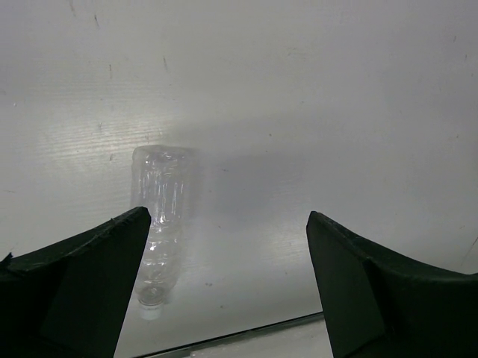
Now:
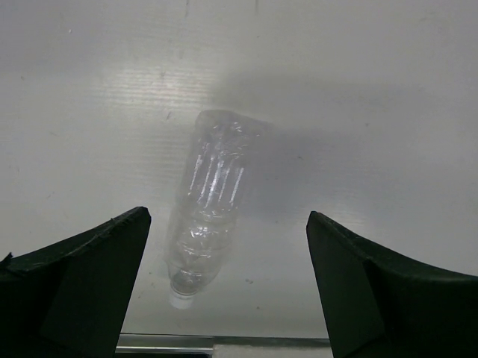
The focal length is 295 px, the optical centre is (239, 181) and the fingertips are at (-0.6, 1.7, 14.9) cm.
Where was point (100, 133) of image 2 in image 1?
[53, 182]
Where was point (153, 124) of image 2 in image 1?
[99, 166]
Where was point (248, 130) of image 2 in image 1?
[174, 155]
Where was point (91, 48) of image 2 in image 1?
[35, 114]
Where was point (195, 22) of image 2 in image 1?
[119, 81]
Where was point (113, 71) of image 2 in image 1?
[57, 130]
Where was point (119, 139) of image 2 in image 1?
[71, 184]
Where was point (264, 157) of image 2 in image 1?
[192, 172]
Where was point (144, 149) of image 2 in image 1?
[95, 189]
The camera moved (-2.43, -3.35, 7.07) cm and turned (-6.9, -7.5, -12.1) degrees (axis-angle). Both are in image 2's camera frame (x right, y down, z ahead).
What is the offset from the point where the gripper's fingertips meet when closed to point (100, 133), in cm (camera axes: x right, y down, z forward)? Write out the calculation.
Same point in image 1: (53, 182)
Lens distortion: small
Without the rotation = (53, 182) rotated by (6.9, 7.5, 12.1) degrees = (108, 115)
Shift in y = 115 - 133 = -18 px
Pixels from centre = 115 - 181 = -66 px
Depth = (focal length · move down - pixels from centre · move ahead) / shift = (295 · (-3.35) - (-66) · 7.07) / (-18) = (-988.25 - (-466.62)) / (-18) = -521.63 / (-18) = 29.0 cm
Right of the camera = (x - centre x) · depth / focal length = (100 - 239) · 29.0 / 295 = -13.7 cm
Down from the camera = (y - centre y) · depth / focal length = (133 - 181) · 29.0 / 295 = -4.7 cm
Offset = (right, down, depth) - fingertips = (-13.7, -4.7, 29.0) - (-0.6, 1.7, 14.9) = (-13.1, -6.4, 14.1) cm
Would the fingertips close on that exact spot? no
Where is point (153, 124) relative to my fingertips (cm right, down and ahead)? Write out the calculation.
Same point in image 1: (99, 166)
Lens distortion: small
Without the rotation = (99, 166) rotated by (6.9, 7.5, 12.1) degrees = (151, 108)
Shift in y = 108 - 124 = -16 px
Pixels from centre = 108 - 181 = -73 px
Depth = (focal length · move down - pixels from centre · move ahead) / shift = (295 · (-3.35) - (-73) · 7.07) / (-16) = (-988.25 - (-516.11)) / (-16) = -472.14 / (-16) = 29.5 cm
Right of the camera = (x - centre x) · depth / focal length = (153 - 239) · 29.5 / 295 = -8.6 cm
Down from the camera = (y - centre y) · depth / focal length = (124 - 181) · 29.5 / 295 = -5.7 cm
Offset = (right, down, depth) - fingertips = (-8.6, -5.7, 29.5) - (-0.6, 1.7, 14.9) = (-8.0, -7.4, 14.6) cm
Would the fingertips close on that exact spot? no
